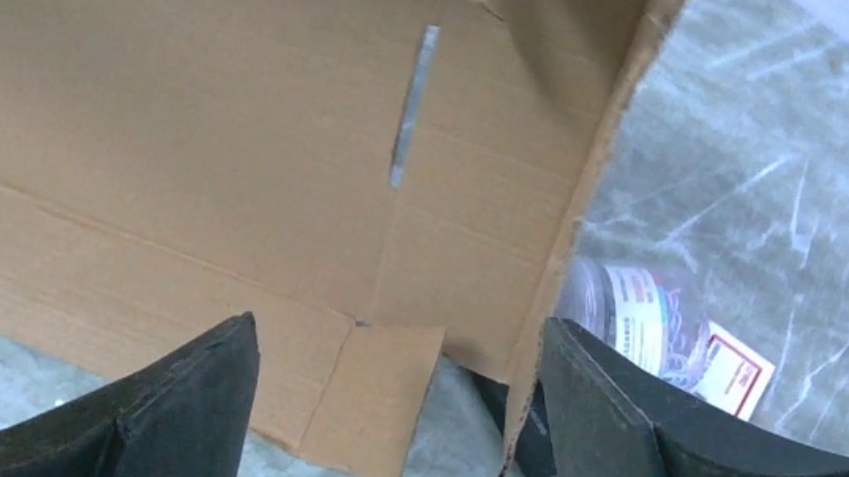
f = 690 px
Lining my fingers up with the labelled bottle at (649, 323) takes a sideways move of 92 mm to the right.
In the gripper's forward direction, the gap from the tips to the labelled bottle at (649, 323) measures 68 mm.
